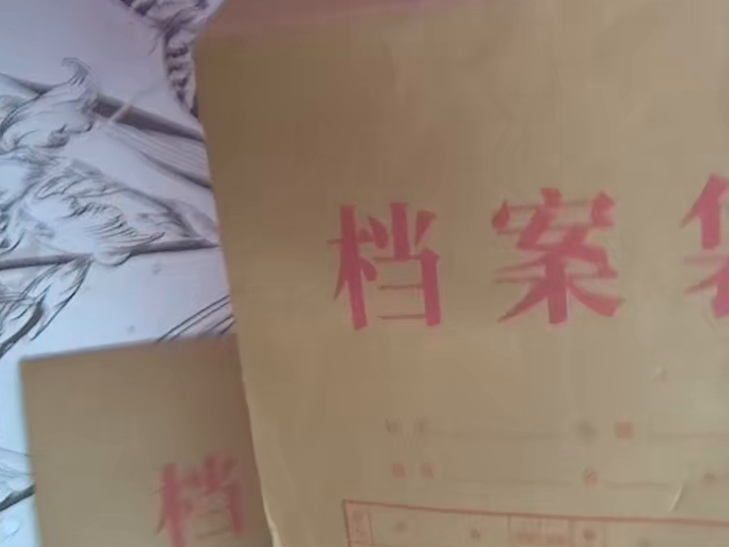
Give the depth of the bag near (x=592, y=353) relative to the camera. (in inches) Roughly is fine. Tell me briefly. -> Close to 6 inches.
how far away is point (x=443, y=516) from point (x=52, y=458)
(in inches) Roughly is fine. Tell me briefly. -> Somewhere around 8 inches.
Point (x=51, y=118) from the bag near (x=592, y=353), distance in inches? Roughly is fine. Tell me briefly. -> Close to 12 inches.
